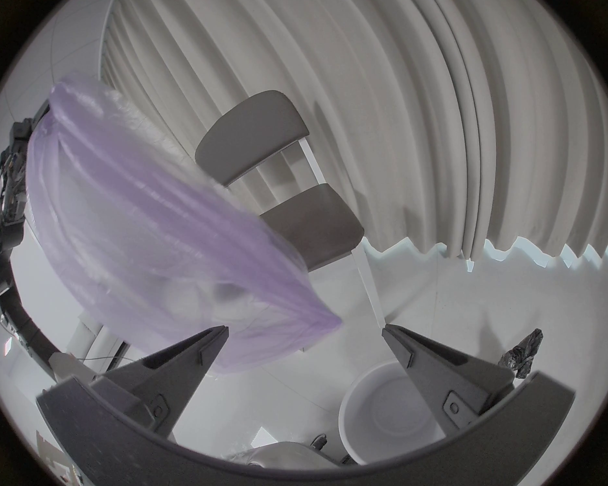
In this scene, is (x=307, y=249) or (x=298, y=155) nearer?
(x=307, y=249)

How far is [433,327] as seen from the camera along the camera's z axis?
1.426ft

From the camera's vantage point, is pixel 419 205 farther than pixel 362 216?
No

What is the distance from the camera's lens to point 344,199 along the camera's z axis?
76.3cm

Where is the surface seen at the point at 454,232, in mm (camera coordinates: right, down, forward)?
(538, -40, 480)

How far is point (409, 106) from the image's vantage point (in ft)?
1.081

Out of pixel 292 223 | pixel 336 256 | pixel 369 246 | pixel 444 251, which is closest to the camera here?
pixel 336 256

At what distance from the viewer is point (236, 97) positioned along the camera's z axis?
0.548 m

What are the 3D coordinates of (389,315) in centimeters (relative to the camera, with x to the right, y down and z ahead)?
(31.5, 26.6, 54.9)

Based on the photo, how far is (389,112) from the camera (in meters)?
0.384

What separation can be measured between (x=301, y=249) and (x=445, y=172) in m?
0.515

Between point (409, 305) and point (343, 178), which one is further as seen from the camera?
point (343, 178)

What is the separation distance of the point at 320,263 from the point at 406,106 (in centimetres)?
46.5

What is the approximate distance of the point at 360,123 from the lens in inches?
17.79

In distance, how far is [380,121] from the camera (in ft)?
1.461

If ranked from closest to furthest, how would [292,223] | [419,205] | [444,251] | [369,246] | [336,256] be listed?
[336,256]
[292,223]
[419,205]
[444,251]
[369,246]

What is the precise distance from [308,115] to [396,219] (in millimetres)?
553

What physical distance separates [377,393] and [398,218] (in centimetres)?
65.2

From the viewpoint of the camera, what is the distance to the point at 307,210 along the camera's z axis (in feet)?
1.453

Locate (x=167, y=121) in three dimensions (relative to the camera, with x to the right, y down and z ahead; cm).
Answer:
(-89.0, -80.2, 75.6)

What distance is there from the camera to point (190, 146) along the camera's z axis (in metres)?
0.856

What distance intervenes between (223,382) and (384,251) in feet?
3.295

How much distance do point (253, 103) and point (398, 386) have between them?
38.04 inches
